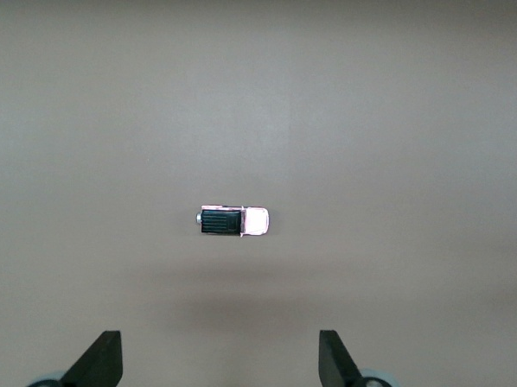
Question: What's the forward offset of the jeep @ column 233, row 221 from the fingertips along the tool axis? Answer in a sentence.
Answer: The jeep @ column 233, row 221 is 17.4 inches ahead.

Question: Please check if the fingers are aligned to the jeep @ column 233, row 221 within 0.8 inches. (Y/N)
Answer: Y

